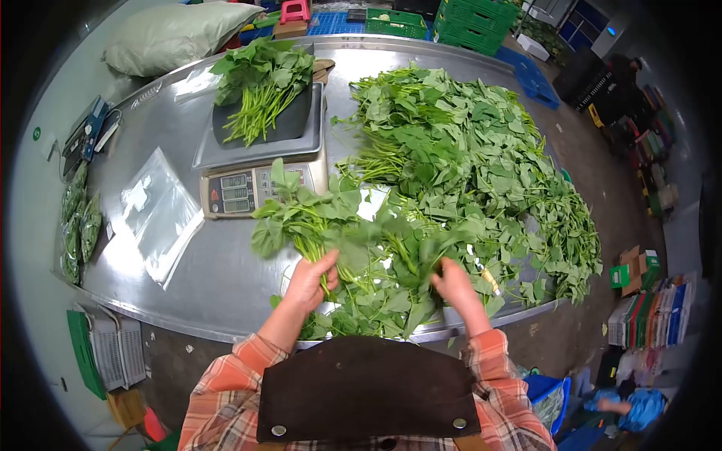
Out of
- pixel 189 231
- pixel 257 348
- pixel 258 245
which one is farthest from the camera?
pixel 189 231

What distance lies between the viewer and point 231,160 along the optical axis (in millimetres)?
461

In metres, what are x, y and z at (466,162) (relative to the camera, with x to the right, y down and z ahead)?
(0.238, -0.149, 0.498)

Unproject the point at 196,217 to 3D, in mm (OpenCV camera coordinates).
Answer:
(-459, -24, 504)

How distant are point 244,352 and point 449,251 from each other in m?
0.47

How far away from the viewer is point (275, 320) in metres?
0.32

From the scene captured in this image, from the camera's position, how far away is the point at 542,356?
3.581 feet

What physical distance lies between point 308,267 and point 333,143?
0.38 metres

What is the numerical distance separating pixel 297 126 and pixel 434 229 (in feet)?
1.34

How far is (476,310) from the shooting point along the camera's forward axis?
1.178ft

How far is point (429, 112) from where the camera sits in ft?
1.52

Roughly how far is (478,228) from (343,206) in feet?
1.06

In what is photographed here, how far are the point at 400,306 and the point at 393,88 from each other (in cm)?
48.1

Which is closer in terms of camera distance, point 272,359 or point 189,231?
point 272,359

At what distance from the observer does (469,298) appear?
37.4 cm

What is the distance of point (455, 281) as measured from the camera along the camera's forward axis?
1.314ft

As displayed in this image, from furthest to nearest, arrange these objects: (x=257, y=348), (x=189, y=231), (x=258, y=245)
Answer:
(x=189, y=231)
(x=258, y=245)
(x=257, y=348)

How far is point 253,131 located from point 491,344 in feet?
2.07

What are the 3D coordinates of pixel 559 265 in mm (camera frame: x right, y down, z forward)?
(603, 123, 522)

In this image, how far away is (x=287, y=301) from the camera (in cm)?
32.6

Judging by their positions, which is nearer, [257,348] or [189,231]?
[257,348]

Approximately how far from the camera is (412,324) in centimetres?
44.9
